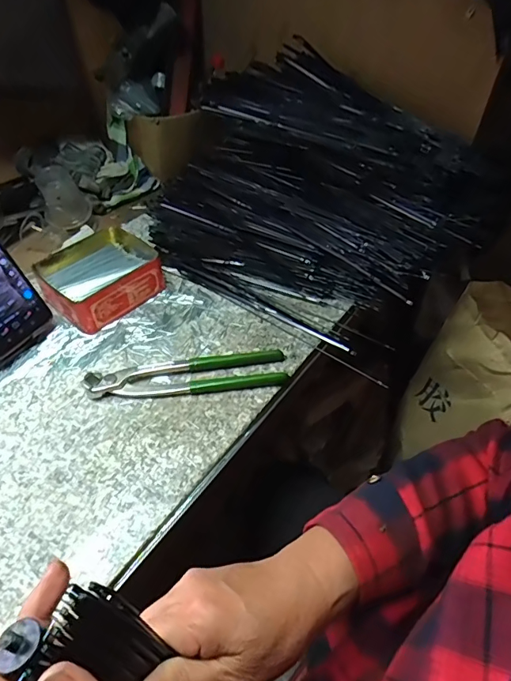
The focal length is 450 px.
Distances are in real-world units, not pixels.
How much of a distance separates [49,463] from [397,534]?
29.8cm

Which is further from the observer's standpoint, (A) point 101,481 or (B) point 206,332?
(B) point 206,332

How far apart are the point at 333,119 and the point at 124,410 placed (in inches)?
18.20

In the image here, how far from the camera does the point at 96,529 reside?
1.179 ft

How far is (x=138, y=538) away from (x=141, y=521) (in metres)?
0.013

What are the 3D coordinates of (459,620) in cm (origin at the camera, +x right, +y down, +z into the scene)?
(11.0, 15.0, 23.9)

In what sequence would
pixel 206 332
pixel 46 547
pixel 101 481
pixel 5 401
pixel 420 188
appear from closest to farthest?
pixel 46 547
pixel 101 481
pixel 5 401
pixel 206 332
pixel 420 188

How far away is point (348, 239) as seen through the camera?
1.736ft

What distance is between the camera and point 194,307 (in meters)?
0.542

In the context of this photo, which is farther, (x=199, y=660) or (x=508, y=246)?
(x=508, y=246)

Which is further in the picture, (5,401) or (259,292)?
(259,292)

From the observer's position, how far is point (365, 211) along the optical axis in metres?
0.562

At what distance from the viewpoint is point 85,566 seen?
0.340 metres

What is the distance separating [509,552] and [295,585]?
12.2 cm

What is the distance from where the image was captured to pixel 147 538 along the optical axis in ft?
1.169

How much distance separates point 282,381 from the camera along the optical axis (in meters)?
0.459

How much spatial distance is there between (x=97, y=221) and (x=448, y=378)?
0.625m

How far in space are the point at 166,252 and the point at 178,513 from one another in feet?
1.199

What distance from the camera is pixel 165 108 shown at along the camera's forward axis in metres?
0.795

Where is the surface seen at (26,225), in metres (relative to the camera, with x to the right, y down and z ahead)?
(-0.327, -0.164, 0.637)

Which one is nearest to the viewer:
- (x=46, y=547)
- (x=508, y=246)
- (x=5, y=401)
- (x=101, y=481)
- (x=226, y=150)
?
(x=46, y=547)

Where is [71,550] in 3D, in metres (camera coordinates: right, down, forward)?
(-0.144, 0.164, 0.348)

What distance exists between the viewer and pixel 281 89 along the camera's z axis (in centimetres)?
67.3
